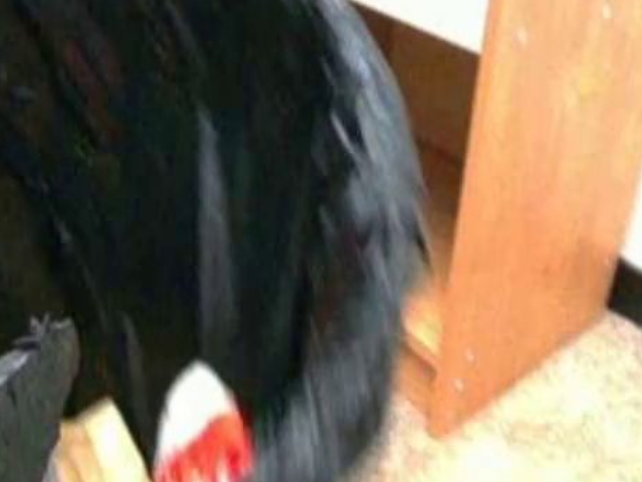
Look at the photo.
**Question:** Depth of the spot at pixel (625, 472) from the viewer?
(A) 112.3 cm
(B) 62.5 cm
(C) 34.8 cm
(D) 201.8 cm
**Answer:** (B) 62.5 cm

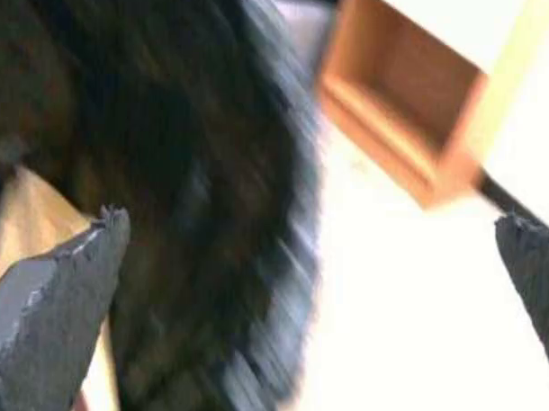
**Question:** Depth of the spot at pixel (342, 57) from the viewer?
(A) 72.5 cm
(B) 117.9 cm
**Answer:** (B) 117.9 cm

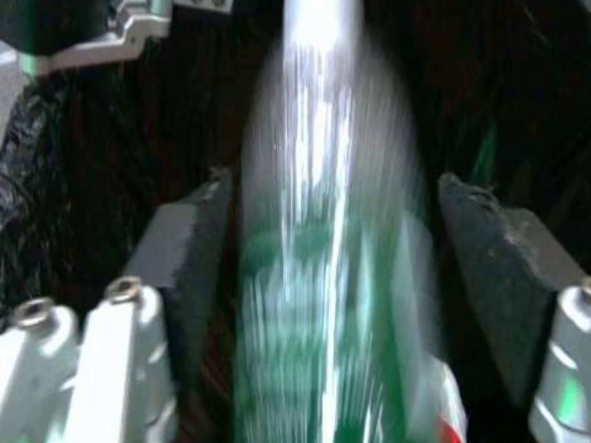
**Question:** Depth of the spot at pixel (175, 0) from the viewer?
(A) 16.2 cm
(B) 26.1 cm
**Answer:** (A) 16.2 cm

